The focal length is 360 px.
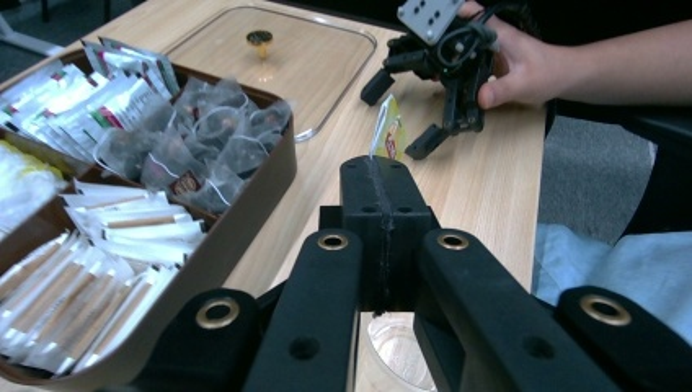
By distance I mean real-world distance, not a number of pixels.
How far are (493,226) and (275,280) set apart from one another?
0.642 ft

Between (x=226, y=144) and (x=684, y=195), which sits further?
(x=684, y=195)

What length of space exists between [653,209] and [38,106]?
0.65 m

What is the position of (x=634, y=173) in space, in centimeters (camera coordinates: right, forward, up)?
(99.9, 121.9, 7.8)

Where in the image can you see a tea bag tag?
[389, 134]

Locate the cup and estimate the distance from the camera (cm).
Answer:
(400, 351), 24.9 cm

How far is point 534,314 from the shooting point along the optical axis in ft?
0.19

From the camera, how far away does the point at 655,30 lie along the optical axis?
1.128ft

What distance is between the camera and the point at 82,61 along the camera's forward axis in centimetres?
35.3

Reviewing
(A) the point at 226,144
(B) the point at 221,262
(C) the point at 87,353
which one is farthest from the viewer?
(A) the point at 226,144

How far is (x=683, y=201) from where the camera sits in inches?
14.91

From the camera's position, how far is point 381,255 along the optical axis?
0.09 m

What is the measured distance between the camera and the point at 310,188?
33.4 centimetres

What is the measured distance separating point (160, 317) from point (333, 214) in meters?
0.16

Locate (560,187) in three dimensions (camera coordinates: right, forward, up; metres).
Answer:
(0.712, 1.169, 0.031)

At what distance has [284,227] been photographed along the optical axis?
1.004 ft

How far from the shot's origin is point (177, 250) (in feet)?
0.77

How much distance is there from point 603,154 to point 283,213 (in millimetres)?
1383

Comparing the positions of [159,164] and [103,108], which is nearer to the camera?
[159,164]
